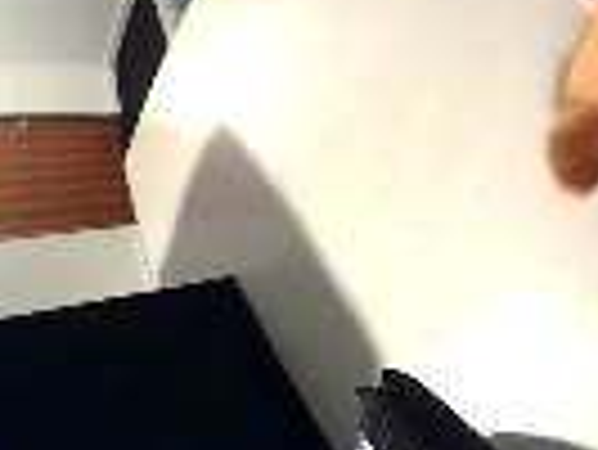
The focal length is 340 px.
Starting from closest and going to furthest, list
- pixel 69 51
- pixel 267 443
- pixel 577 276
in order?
pixel 577 276
pixel 267 443
pixel 69 51

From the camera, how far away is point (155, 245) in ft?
1.780

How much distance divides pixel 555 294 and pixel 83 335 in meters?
0.327

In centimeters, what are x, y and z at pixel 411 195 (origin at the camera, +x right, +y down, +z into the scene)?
(7.2, -1.9, 21.1)

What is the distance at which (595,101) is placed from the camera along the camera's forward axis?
3.37 inches

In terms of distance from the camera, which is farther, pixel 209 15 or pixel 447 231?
pixel 209 15

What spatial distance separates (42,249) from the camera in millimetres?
2294

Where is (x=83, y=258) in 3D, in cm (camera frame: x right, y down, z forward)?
(-174.8, 25.0, 247.5)

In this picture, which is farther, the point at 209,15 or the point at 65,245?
the point at 65,245

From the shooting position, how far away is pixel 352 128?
24.2 cm

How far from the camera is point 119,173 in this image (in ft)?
9.911

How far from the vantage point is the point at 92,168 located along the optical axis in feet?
9.389

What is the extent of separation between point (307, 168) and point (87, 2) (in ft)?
13.649

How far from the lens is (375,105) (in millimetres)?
226

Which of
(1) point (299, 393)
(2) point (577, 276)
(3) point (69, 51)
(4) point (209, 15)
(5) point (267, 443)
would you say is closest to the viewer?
(2) point (577, 276)

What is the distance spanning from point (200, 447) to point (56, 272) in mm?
2756

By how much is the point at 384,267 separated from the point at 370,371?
0.083 meters

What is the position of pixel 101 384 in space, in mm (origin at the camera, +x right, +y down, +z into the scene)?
(-152, 119, 220)

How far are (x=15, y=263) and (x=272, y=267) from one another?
9.161 ft

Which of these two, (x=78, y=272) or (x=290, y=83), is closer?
(x=290, y=83)

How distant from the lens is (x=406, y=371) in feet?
0.720

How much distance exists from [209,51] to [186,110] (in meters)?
0.085

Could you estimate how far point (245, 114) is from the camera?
0.337 metres
